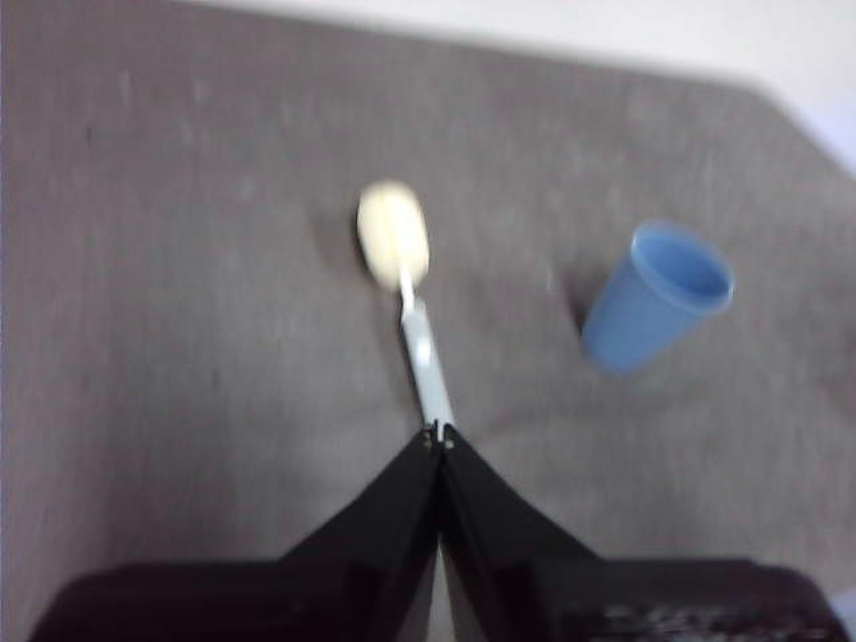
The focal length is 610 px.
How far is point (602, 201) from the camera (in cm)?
67.2
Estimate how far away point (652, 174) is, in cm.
74.3
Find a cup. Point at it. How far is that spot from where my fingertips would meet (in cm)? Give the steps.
Where the fingertips would meet: at (438, 444), depth: about 13.3 cm
Cup: at (661, 290), depth: about 44.1 cm
Ahead = object depth - fingertip depth = 44.1 - 13.3 = 30.8 cm
Right of the fingertips: about 16.1 cm
Down from the fingertips: about -4.9 cm
Straight-line distance = sqrt(ahead^2 + right^2 + down^2) = sqrt(30.8^2 + 16.1^2 + (-4.9)^2) = 35.1 cm
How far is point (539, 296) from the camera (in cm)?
54.4
